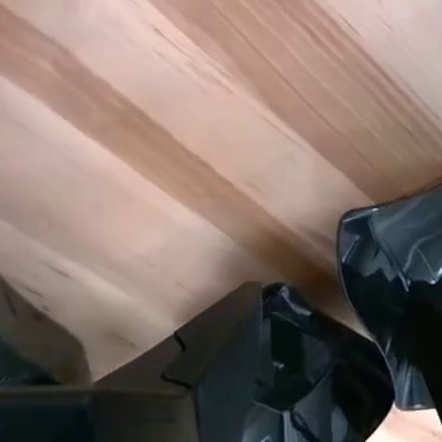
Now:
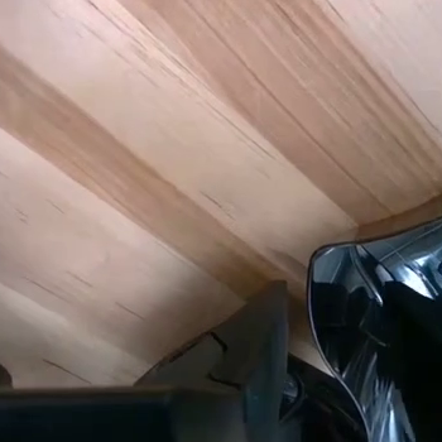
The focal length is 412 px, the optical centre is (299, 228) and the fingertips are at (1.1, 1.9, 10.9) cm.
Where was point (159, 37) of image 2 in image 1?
[210, 54]
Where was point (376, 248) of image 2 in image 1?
[392, 220]
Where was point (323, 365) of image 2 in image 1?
[360, 328]
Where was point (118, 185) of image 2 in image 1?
[176, 178]
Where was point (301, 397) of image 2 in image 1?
[332, 362]
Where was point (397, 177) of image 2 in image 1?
[407, 160]
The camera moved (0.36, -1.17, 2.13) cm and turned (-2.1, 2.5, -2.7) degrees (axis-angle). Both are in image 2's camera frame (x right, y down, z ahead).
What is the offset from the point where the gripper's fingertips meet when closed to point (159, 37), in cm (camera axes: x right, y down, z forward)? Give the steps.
Same point in image 1: (210, 54)
Lens distortion: small
Corrected for the turn = (210, 54) rotated by (2.1, -2.5, 2.7) degrees = (198, 29)
Disparity in x = 198 − 159 = 39 px
Pixels from centre = 198 − 299 = -101 px
Depth = (focal length × move right − pixels from centre × move ahead) / disparity = (412 × 0.36 − (-101) × 2.13) / 39 = (148.32 − (-215.13)) / 39 = 363.45 / 39 = 9.3 cm
Right of the camera = (x − centre x) × depth / focal length = (159 − 299) × 9.3 / 412 = -3.2 cm
Down from the camera = (y − centre y) × depth / focal length = (37 − 228) × 9.3 / 412 = -4.3 cm
From the fingertips = (right, down, depth) − fingertips = (-3.2, -4.3, 9.3) − (1.1, 1.9, 10.9) = (-4.3, -6.2, -1.6) cm
Between the fingers? no
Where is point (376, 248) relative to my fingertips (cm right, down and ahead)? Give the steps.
Same point in image 1: (392, 220)
Lens distortion: small
Corrected for the turn = (392, 220) rotated by (2.1, -2.5, 2.7) degrees = (374, 209)
Disparity in y = 209 − 248 = -39 px
Pixels from centre = 209 − 228 = -19 px
Depth = (focal length × move down − pixels from centre × move ahead) / disparity = (412 × (-1.17) − (-19) × 2.13) / (-39) = (-482.04 − (-40.47)) / (-39) = -441.57 / (-39) = 11.3 cm
Right of the camera = (x − centre x) × depth / focal length = (376 − 299) × 11.3 / 412 = 2.1 cm
Down from the camera = (y − centre y) × depth / focal length = (248 − 228) × 11.3 / 412 = 0.5 cm
From the fingertips = (right, down, depth) − fingertips = (2.1, 0.5, 11.3) − (1.1, 1.9, 10.9) = (1.0, -1.4, 0.4) cm
Between the fingers? maybe
